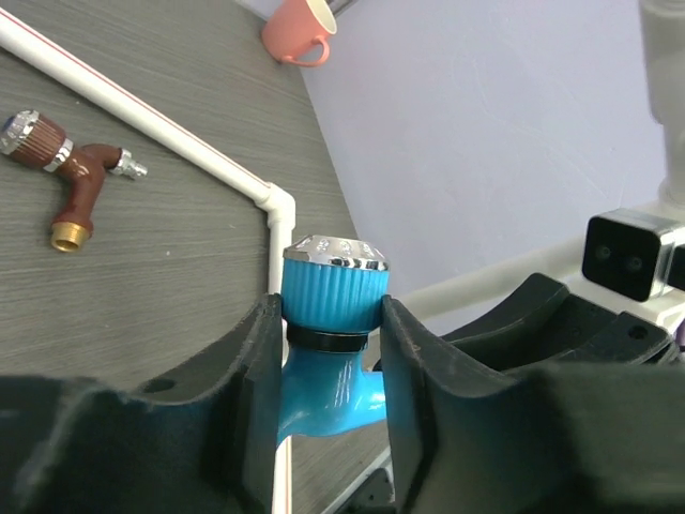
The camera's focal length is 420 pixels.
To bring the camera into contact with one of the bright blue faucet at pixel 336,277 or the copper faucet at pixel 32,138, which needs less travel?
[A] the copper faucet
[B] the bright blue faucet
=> B
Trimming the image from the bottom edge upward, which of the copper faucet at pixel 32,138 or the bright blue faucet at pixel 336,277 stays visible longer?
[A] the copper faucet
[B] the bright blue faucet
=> A
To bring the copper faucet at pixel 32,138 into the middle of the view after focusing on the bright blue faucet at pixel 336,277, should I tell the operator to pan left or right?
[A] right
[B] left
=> B
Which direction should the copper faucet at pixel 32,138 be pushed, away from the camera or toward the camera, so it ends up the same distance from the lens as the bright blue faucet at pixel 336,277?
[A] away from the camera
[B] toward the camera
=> B
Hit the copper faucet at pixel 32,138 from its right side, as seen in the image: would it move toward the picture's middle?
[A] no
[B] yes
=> A
